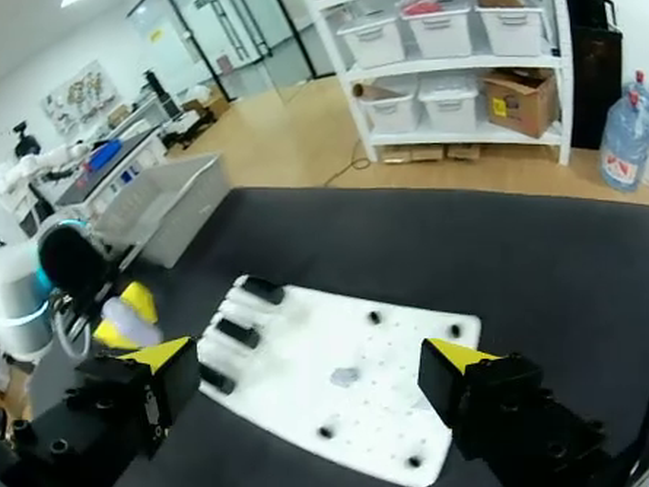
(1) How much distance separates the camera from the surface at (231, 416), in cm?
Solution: Its depth is about 27.6 cm.
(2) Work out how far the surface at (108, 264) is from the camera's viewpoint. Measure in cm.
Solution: I'd say 27.4 cm.
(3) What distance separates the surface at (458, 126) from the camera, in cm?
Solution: It's roughly 141.2 cm from the lens.
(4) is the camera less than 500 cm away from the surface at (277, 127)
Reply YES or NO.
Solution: YES
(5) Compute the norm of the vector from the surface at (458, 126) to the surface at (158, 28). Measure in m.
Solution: roughly 4.445 m
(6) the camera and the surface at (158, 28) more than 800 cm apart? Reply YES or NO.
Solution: NO
